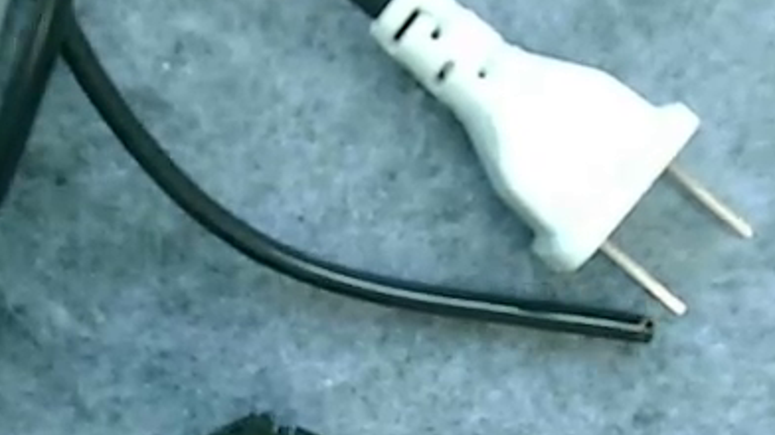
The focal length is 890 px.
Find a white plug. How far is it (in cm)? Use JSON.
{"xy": [572, 145], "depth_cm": 11.9}
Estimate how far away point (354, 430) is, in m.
0.13
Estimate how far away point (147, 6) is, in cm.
13.0
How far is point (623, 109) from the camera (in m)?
0.12
